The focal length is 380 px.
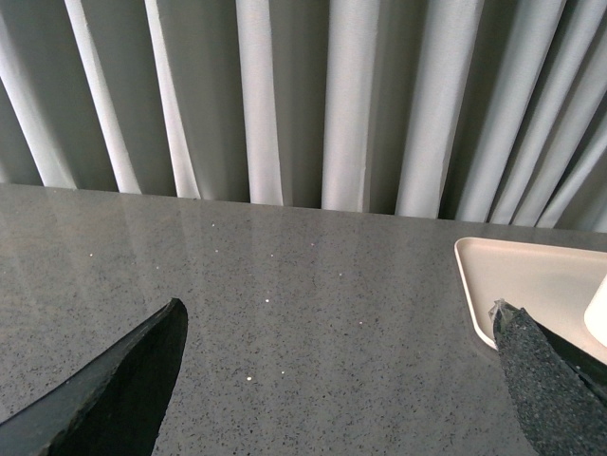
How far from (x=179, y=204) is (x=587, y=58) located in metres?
0.649

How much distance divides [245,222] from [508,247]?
1.366 ft

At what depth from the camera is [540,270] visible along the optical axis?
52.7cm

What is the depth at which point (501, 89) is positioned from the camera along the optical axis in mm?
528

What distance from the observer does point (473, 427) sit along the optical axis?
328 mm

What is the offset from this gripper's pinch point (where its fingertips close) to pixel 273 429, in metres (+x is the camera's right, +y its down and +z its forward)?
(-0.034, 0.148, 0.222)

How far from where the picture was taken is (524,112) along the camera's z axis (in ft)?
1.744

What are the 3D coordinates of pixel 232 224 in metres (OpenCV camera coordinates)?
(-0.116, -0.014, 0.629)

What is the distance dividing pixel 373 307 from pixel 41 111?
63.4 cm

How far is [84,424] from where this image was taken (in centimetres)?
6.1

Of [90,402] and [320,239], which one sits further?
[320,239]

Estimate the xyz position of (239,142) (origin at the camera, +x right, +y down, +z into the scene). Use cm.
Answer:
(-11.0, -15.9, 66.0)

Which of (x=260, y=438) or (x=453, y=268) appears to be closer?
(x=260, y=438)

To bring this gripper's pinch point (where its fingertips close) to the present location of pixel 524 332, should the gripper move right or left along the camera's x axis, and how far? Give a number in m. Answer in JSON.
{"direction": "right", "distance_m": 0.042}

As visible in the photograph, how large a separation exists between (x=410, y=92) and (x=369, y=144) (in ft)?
0.322

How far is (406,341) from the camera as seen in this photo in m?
0.412

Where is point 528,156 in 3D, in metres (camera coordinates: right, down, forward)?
(0.340, -0.116, 0.565)

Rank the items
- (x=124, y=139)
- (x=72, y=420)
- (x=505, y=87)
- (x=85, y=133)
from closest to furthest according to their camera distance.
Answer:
(x=72, y=420) < (x=505, y=87) < (x=124, y=139) < (x=85, y=133)

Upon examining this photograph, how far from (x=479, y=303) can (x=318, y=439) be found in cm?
26.8

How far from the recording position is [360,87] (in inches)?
21.19

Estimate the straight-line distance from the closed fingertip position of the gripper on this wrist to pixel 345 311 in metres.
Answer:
0.361

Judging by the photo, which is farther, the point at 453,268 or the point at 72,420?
the point at 453,268

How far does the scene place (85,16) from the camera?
0.525m

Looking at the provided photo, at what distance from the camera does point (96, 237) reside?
23.20 inches

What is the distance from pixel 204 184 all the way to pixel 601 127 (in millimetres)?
624

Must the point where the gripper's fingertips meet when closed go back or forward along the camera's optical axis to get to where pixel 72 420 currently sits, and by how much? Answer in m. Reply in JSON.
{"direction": "back", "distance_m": 0.042}

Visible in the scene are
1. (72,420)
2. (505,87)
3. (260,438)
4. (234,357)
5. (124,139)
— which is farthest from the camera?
(124,139)
